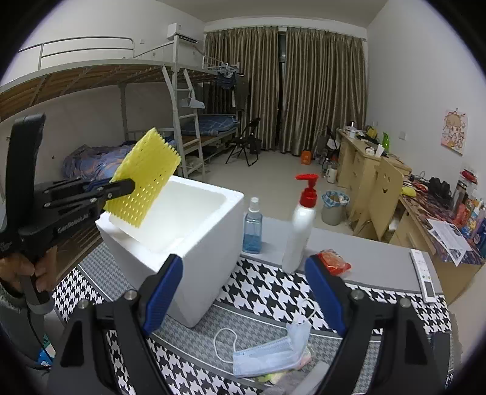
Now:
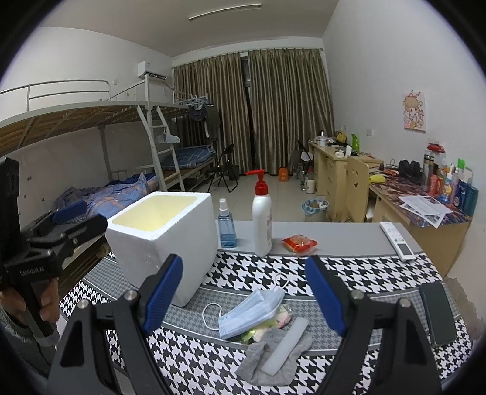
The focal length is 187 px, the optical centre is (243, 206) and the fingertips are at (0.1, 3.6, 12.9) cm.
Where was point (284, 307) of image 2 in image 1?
[308, 349]
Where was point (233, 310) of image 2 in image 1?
[252, 347]
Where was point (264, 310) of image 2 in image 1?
[291, 359]
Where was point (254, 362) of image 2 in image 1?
out of view
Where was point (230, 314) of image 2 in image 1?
[249, 351]
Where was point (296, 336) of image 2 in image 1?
[315, 382]
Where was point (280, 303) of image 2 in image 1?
[306, 345]
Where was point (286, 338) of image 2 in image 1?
[304, 383]
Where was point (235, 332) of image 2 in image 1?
[252, 374]
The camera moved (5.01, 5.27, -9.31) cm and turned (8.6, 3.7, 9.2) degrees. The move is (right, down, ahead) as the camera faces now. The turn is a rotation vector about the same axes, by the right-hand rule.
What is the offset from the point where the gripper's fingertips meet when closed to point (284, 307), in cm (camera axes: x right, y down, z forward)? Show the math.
In image 1: (308, 349)
Lens distortion: too large to triangulate
Depth by eye ~ 27.1 cm
Right of the camera ~ 6.8 cm
Down from the camera ~ 16.7 cm
From the fingertips = (right, down, depth) - fingertips = (6.8, 16.7, 27.1) - (0.1, 3.6, 12.9) = (6.7, 13.1, 14.2) cm
Between the fingers? no
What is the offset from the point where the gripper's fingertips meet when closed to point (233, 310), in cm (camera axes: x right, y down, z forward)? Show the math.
In image 1: (252, 347)
Lens distortion: too large to triangulate
Depth by eye ~ 26.3 cm
Right of the camera ~ -1.6 cm
Down from the camera ~ 16.4 cm
From the fingertips = (right, down, depth) - fingertips = (-1.6, 16.4, 26.3) - (0.1, 3.6, 12.9) = (-1.7, 12.8, 13.4) cm
Between the fingers? no
